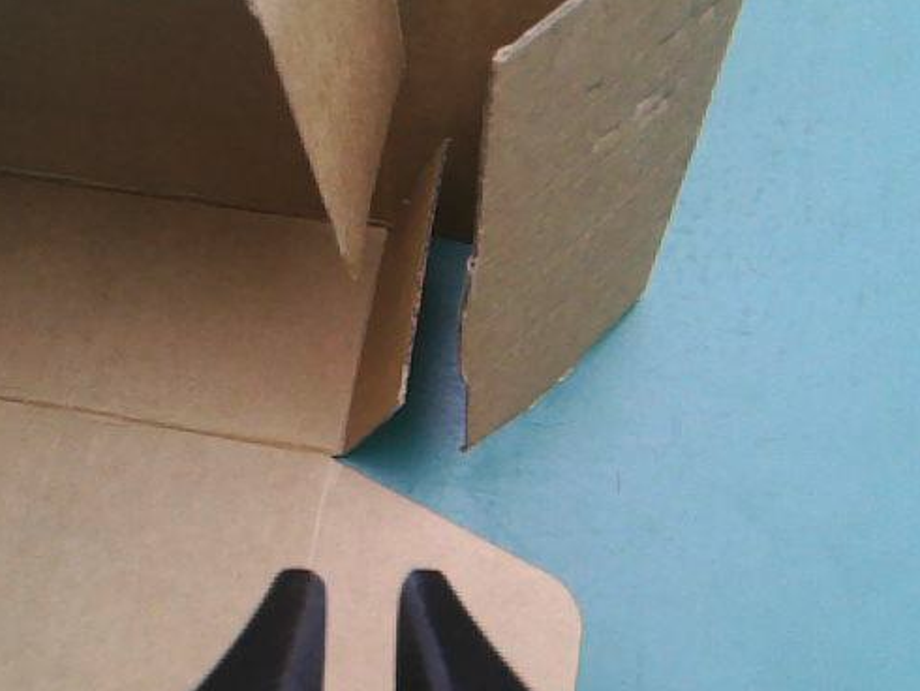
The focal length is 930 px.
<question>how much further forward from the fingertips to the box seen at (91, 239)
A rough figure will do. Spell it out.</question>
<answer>Twenty-eight centimetres</answer>
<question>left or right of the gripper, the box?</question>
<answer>Left</answer>
